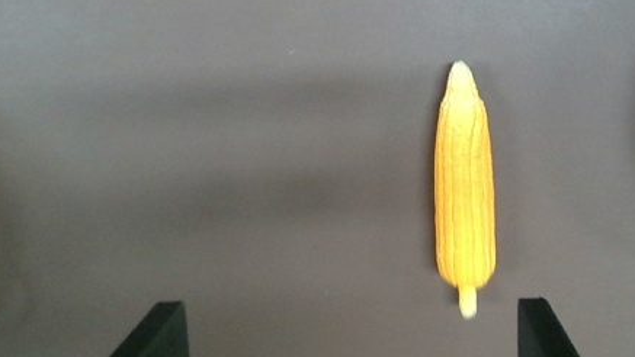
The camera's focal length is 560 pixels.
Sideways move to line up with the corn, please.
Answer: Right 7.1 centimetres.
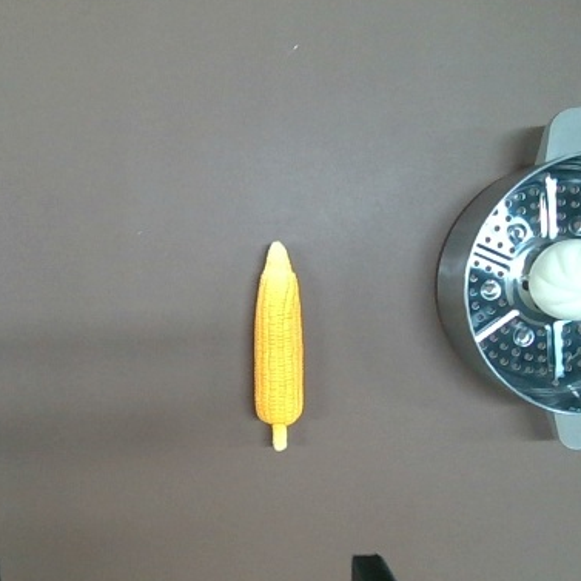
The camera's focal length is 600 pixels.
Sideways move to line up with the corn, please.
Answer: Right 7.4 centimetres.
